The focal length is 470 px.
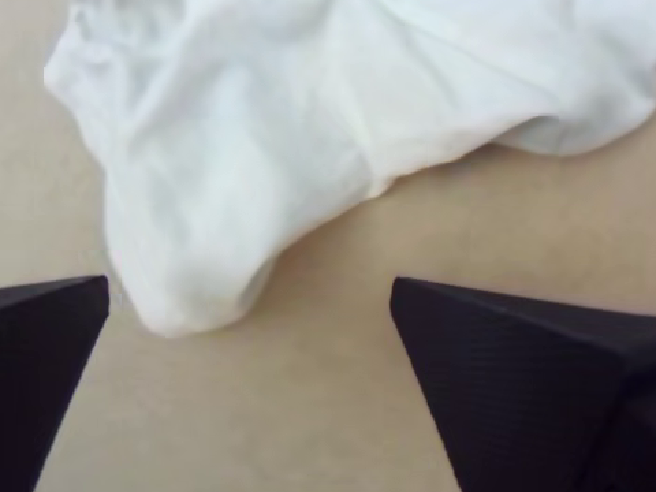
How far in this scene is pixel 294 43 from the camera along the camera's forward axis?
138mm

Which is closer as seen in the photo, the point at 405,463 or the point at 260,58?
the point at 260,58

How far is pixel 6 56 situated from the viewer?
14.7 cm

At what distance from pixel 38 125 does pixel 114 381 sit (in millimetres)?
105

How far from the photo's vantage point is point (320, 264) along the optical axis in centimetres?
15.1

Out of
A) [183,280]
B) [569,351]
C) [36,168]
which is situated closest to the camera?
[569,351]

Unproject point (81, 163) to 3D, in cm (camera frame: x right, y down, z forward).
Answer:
(-8.9, -2.8, 15.2)

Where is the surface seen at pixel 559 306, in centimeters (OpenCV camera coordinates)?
(3.9, 1.1, 7.3)

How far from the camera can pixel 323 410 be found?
159mm

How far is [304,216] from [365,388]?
0.211 ft

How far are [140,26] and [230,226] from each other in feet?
0.258

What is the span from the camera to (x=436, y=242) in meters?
0.147

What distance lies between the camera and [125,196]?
0.451ft

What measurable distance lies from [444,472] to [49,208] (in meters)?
0.180

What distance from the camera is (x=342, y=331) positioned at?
0.154 m

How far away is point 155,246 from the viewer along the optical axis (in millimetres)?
130

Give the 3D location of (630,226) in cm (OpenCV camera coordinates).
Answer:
(10.7, -0.2, 14.1)

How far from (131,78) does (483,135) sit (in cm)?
11.2

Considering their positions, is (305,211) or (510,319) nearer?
(510,319)

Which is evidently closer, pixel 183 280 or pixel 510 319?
pixel 510 319

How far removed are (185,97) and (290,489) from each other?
0.149 metres

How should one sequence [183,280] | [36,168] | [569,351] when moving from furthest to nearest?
[36,168], [183,280], [569,351]

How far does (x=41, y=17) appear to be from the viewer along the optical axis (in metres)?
0.144
